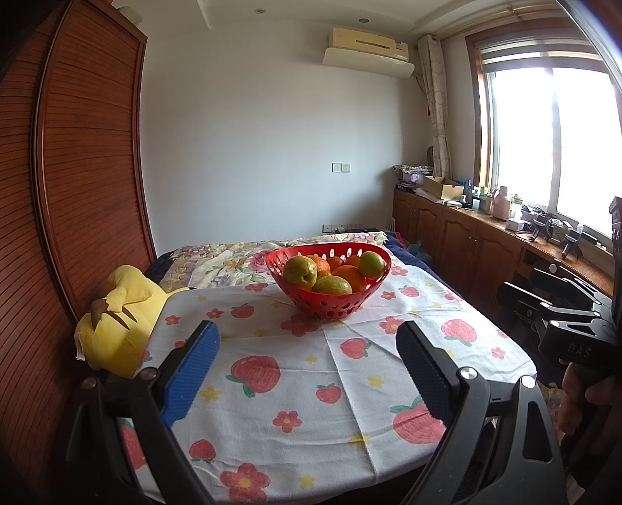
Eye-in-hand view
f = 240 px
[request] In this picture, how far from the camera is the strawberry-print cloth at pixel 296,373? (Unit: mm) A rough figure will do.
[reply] 327mm.
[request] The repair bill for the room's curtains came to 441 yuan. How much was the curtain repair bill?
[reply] The curtain repair bill was 441 yuan.
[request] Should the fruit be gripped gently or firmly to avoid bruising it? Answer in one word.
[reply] Gently
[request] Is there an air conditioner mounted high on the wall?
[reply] Yes, there is an air conditioner mounted near the ceiling.
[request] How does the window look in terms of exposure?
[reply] The window is overexposed, with the view outside washed out to white.
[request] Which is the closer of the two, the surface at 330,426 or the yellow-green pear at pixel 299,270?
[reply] The surface at 330,426.
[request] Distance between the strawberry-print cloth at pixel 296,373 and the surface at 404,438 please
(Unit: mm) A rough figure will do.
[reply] 184mm.
